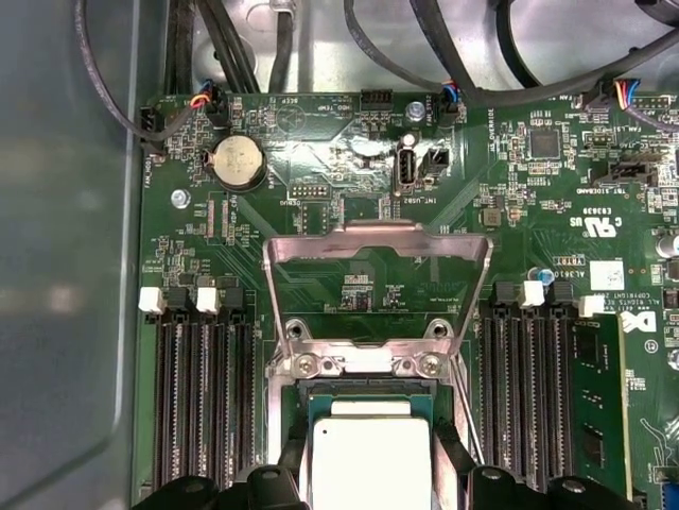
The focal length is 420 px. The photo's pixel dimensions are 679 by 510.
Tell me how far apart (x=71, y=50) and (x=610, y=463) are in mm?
215

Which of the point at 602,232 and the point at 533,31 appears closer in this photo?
the point at 602,232

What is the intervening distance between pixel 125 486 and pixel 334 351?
0.095m

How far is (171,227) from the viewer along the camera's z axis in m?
0.168

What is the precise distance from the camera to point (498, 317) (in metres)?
0.152

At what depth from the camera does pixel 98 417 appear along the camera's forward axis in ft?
0.470

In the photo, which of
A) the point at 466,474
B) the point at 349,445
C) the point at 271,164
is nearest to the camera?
the point at 466,474

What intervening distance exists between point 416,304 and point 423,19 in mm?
97

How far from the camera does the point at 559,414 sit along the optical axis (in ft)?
0.510

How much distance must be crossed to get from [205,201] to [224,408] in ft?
0.266

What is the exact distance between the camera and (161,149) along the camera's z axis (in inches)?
6.66

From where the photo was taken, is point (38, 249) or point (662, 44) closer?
point (38, 249)

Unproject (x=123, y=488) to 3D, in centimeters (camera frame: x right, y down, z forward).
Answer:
(-8.1, 8.5, 15.6)

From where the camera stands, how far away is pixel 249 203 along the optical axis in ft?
0.551

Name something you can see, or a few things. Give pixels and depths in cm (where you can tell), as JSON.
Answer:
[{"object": "green motherboard", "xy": [318, 159], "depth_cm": 16.9}, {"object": "cpu cover", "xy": [377, 235]}]

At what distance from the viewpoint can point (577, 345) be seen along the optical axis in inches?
5.97

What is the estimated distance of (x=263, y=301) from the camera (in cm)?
16.5

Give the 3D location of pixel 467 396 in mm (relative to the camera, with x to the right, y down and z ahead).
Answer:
(49, 51, 159)
